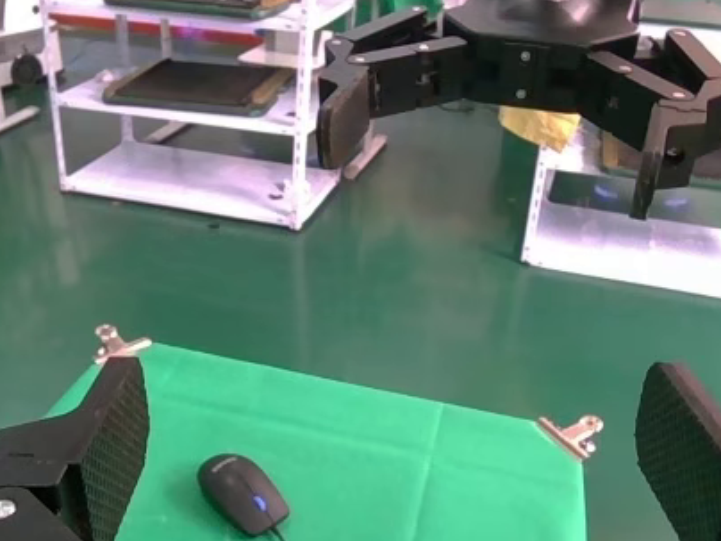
Q1. From the camera, how far is pixel column 443, row 490?
A1. Looks like 31.0 in.

Q2. Distance of pixel column 381, row 513 from camera < 50 in? True or false?
A2. True

Q3. What's the range from the camera to pixel column 297, row 445?
A3. Approximately 32.7 in.

Q4. I want to know how far pixel column 548, row 488 is from the camera.
A4. Depth: 31.6 in.

Q5. What's the distance to pixel column 377, row 484 from the camera position?
A5. Pixel column 377, row 484 sits about 31.0 in away.

Q6. how far away is pixel column 381, row 513 from pixel column 297, row 445
A6. I get 5.0 in.

Q7. Give the depth of pixel column 331, row 511 relative to the camera.
A7. Looks like 29.5 in.

Q8. In the actual world, pixel column 443, row 490 is how far from pixel column 548, row 488?
A8. Just about 4.5 in.

